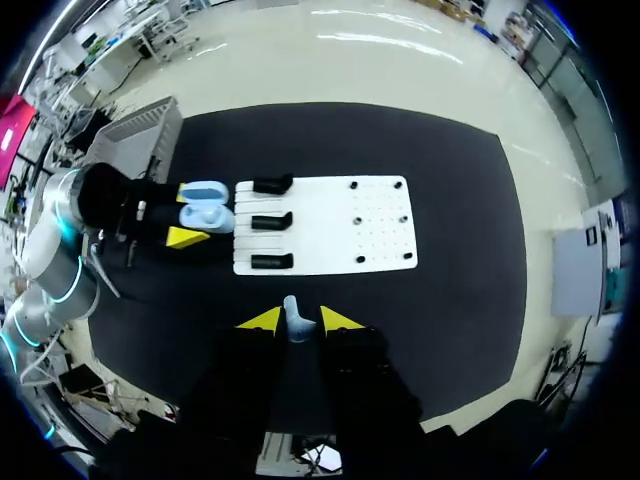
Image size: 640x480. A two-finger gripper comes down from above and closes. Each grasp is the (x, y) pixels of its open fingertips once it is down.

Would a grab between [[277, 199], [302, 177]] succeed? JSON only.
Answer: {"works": false, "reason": "slips"}

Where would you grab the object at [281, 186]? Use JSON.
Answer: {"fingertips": [[270, 205], [277, 174]]}

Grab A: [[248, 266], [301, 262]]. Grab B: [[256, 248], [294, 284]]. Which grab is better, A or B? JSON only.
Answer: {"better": "A", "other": "slips"}

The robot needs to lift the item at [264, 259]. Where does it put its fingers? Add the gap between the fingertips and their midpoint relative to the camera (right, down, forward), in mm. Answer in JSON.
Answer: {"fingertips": [[266, 276], [285, 247]], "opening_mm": 52, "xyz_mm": [-47, 43, 312]}

